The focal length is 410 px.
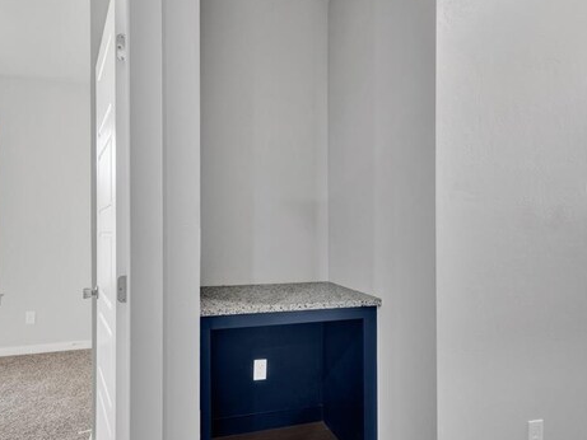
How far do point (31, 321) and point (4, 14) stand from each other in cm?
261

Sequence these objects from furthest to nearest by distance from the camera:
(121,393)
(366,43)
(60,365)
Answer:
(60,365), (366,43), (121,393)

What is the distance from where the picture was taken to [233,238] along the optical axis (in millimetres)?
2349

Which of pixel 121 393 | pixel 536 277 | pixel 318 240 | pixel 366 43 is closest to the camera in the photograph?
pixel 121 393

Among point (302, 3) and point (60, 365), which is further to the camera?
point (60, 365)

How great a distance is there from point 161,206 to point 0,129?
3.44m

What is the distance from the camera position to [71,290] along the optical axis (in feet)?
13.1

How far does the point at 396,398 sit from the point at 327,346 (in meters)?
0.65

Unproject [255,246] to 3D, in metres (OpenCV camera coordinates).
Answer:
(-0.22, 0.15, 2.39)

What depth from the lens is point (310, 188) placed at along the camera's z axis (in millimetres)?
2500

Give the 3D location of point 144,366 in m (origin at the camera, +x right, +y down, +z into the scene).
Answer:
(-0.47, 0.46, 1.28)

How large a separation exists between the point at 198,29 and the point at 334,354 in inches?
68.5

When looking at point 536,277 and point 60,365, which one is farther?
point 60,365

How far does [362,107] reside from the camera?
212cm

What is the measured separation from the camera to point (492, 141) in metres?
1.60

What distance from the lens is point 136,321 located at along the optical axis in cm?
128

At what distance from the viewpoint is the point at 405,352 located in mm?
1719

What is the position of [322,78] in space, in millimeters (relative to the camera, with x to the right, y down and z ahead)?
(177, -865, 2562)

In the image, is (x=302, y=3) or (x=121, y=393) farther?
(x=302, y=3)

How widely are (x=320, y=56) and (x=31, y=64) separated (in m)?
2.63

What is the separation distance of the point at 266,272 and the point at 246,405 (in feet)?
2.47

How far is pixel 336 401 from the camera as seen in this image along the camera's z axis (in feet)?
7.40

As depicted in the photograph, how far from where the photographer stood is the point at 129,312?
1258mm
